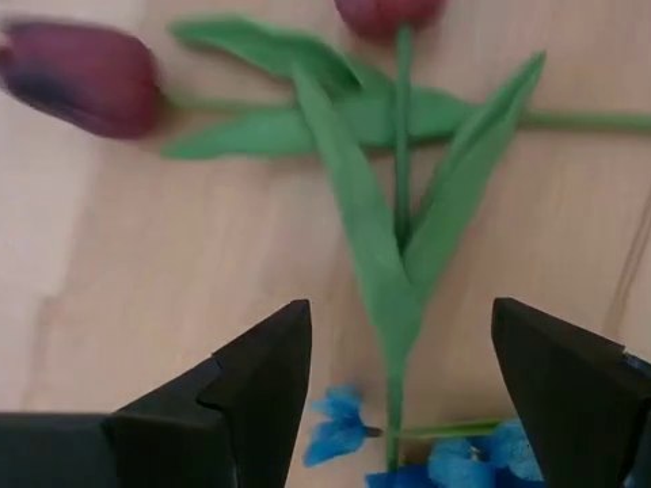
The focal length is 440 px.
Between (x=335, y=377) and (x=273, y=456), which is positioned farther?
(x=335, y=377)

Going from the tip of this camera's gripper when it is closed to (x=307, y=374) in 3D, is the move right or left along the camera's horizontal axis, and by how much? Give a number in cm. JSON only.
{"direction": "left", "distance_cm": 2.3}

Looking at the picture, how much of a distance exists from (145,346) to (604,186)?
172mm

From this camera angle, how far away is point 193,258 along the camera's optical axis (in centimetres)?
16.4

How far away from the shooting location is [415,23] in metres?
0.140

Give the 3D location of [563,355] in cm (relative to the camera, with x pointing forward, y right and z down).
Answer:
(7.2, 4.1, 1.9)

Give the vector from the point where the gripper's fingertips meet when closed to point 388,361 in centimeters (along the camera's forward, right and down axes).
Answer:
(3.4, 0.2, 1.8)

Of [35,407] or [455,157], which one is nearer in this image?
[455,157]

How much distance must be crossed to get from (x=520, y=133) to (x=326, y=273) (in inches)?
3.26

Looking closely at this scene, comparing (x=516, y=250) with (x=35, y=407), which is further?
(x=35, y=407)

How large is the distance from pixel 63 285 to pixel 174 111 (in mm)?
77

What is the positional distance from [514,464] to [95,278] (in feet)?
0.511

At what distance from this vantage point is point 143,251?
6.55 inches

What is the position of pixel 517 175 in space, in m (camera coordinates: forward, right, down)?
(0.146, 0.066, -0.024)

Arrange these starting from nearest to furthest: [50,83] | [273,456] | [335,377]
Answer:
1. [273,456]
2. [50,83]
3. [335,377]

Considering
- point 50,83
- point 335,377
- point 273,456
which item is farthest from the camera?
point 335,377

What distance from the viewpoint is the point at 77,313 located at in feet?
0.559

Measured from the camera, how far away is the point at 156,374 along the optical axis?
166 mm

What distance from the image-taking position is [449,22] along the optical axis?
0.492 feet

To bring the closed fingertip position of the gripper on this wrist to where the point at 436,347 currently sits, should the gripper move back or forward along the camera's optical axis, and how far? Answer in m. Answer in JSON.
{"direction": "forward", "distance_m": 0.042}

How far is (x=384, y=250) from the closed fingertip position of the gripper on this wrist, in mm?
32

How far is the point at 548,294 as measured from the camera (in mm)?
145

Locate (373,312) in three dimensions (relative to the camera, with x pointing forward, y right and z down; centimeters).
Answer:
(13.8, 1.5, 2.2)

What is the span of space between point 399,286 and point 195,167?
0.086 meters

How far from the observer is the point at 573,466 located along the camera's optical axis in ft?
0.229

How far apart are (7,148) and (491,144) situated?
0.177m

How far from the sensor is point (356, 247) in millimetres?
136
